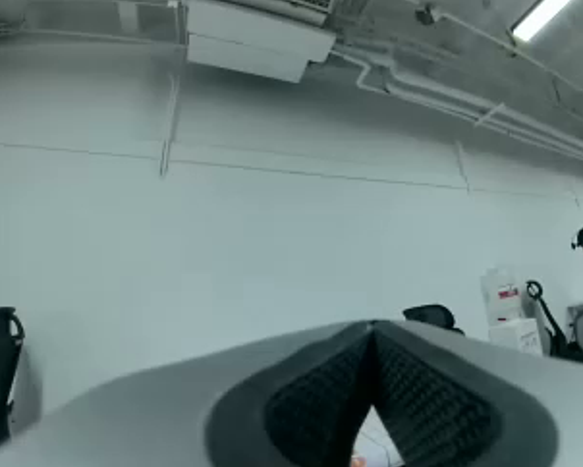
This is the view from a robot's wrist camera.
**Question:** depth check: point (265,263) beyond point (450,319)? Yes or no?
**Answer:** yes

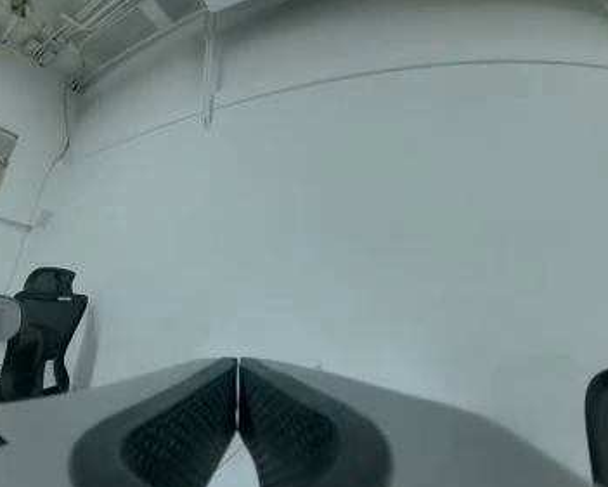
**Question:** depth check: point (73,241) beyond point (213,342)? Yes or no?
**Answer:** yes

